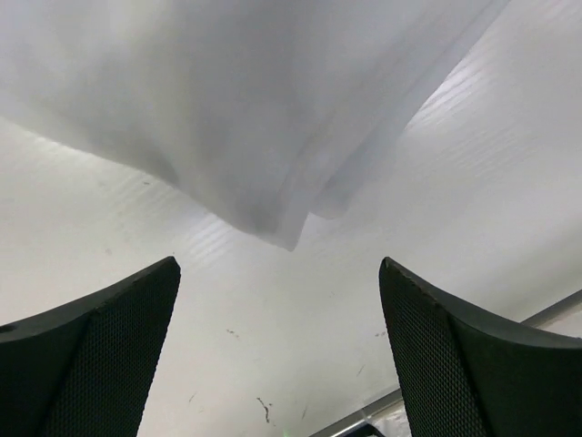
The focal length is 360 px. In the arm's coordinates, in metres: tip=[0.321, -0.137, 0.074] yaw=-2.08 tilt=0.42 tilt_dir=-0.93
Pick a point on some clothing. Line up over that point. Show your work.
Clothing: pixel (255, 109)
Where the gripper would land: (261, 198)
Gap right in the image ≈ -0.002 m
Gap up in the image ≈ 0.051 m
Image right, in the arm's axes = (cos(yaw), sin(yaw)) = (cos(-2.08), sin(-2.08)) = (-0.487, -0.873)
Image up, in the arm's axes = (-sin(yaw), cos(yaw)) = (0.873, -0.487)
Move = gap right × image right + gap up × image up = -0.002 × (-0.487, -0.873) + 0.051 × (0.873, -0.487) = (0.045, -0.023) m
Target = tip + move = (0.321, -0.137) + (0.045, -0.023) = (0.366, -0.160) m
Length of the move = √(0.045² + (-0.023)²) = 0.051 m
Lined up before moving (within 0.02 m)? 0.051 ≥ 0.02, so no
